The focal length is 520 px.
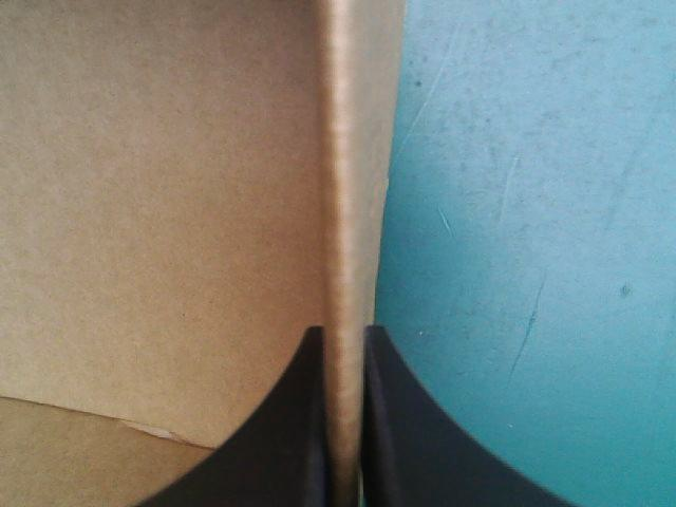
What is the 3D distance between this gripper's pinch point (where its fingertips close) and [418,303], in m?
0.101

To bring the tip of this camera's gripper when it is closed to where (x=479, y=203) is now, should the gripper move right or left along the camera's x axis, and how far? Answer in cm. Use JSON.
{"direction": "right", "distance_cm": 5.6}

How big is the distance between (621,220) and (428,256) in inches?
2.95

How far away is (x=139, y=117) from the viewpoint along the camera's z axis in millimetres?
183

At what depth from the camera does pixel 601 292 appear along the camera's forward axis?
0.209 m

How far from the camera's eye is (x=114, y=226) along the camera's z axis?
0.644ft

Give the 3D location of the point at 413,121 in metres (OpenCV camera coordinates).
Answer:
(0.031, -0.043, 0.209)

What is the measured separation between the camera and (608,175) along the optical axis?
20.3 cm

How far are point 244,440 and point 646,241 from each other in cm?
18.7

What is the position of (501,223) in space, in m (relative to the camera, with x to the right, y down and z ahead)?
(0.066, -0.002, 0.210)

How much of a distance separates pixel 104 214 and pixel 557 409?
0.196 meters

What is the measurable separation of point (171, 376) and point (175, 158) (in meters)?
0.087

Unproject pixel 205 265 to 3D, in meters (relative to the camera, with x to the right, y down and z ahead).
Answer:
(-0.048, 0.014, 0.193)

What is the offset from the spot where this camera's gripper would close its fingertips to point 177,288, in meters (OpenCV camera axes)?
(-0.061, -0.009, 0.076)

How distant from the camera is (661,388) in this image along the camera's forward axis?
8.29 inches

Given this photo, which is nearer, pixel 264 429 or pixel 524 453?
pixel 264 429

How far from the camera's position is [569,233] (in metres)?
0.207

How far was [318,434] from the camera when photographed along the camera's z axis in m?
0.078

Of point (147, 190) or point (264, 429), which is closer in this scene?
point (264, 429)

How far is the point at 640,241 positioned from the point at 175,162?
0.178 m

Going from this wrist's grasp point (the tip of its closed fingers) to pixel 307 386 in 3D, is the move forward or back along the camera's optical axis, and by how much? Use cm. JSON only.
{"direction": "back", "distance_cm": 3.1}

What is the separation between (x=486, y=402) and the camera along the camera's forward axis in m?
0.220

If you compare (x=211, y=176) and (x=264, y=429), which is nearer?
(x=264, y=429)

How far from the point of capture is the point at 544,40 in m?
0.200
